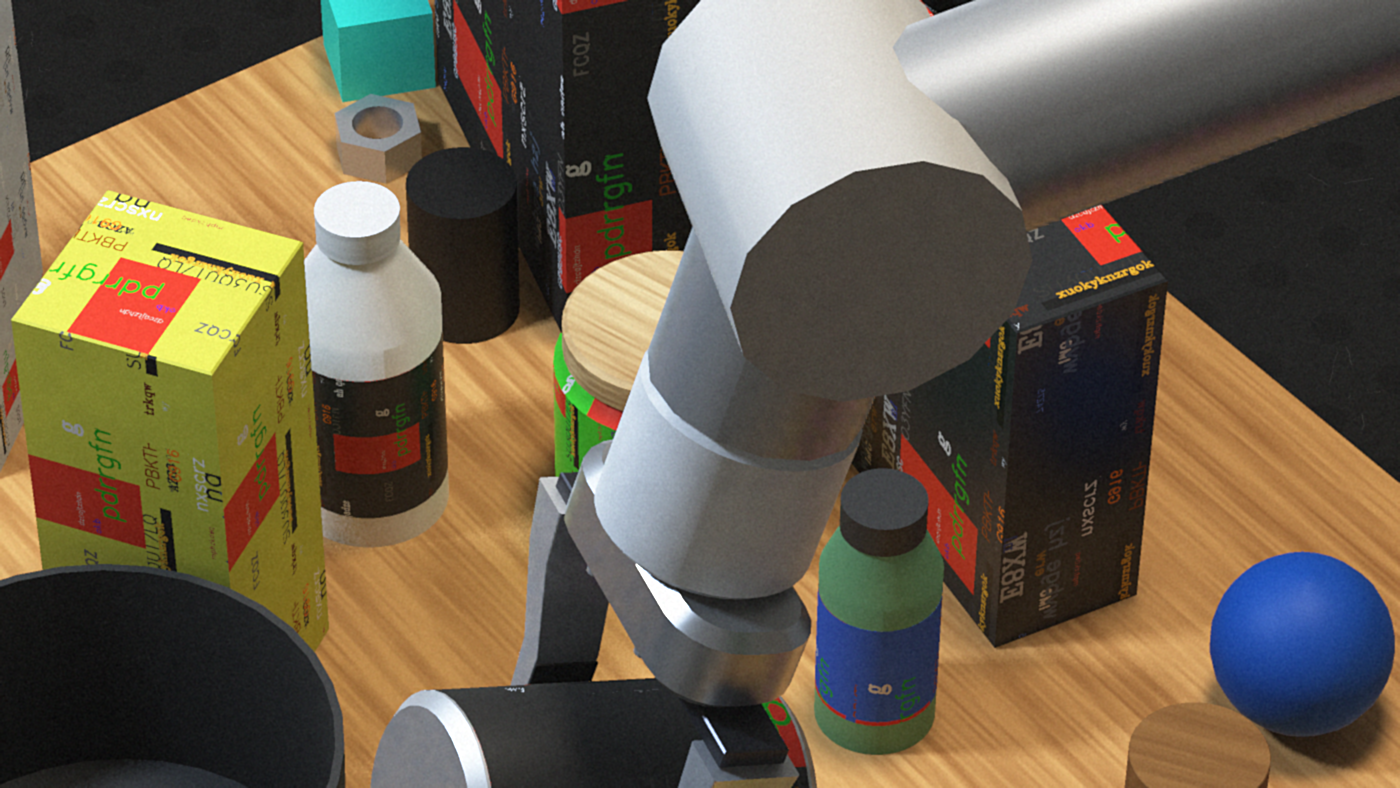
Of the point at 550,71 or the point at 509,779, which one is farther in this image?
the point at 550,71

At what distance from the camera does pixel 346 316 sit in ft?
5.438

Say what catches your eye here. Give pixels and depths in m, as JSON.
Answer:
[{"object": "block", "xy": [379, 46], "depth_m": 1.901}, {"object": "bottle", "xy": [879, 617], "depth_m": 1.605}]

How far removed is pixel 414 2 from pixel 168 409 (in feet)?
1.319

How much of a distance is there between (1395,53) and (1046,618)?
0.536 metres

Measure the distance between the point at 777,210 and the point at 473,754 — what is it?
208 mm

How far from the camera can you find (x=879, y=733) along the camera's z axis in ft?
5.396

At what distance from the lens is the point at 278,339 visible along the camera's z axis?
1.570m

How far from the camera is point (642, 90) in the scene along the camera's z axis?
5.689ft

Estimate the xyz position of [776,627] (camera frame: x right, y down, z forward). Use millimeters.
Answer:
(20, 62, 1254)

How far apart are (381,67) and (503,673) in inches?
13.06

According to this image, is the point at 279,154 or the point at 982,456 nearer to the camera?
the point at 982,456

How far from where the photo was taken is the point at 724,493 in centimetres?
123.3

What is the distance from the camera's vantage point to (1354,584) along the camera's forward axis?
1630 mm

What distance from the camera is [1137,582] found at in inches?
67.14

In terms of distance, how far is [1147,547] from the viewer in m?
1.729

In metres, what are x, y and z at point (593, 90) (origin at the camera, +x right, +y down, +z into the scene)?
(-0.039, -0.112, 1.726)

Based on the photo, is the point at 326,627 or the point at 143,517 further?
the point at 326,627
